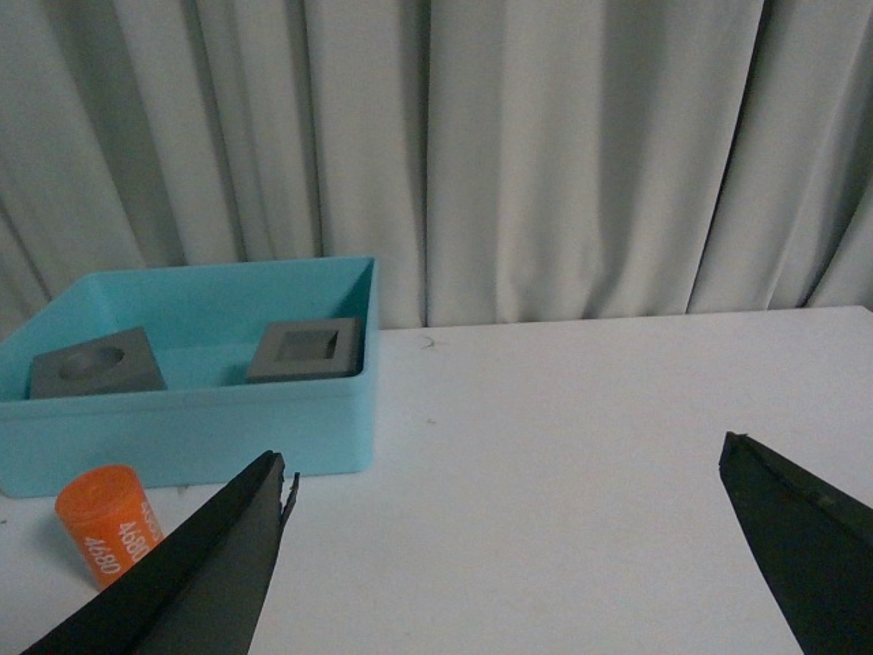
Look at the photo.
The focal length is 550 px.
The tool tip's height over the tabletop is 0.27 m.
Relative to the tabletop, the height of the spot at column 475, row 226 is 0.13 m.
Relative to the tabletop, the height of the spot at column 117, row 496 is 0.08 m.
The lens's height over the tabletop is 0.34 m.
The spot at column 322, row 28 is 0.32 m above the tabletop.
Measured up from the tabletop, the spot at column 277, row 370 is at 0.08 m.
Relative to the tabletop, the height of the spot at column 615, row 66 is 0.28 m.
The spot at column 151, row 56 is 0.31 m above the tabletop.
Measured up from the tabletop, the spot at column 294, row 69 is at 0.29 m.
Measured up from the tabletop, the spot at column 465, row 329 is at 0.00 m.
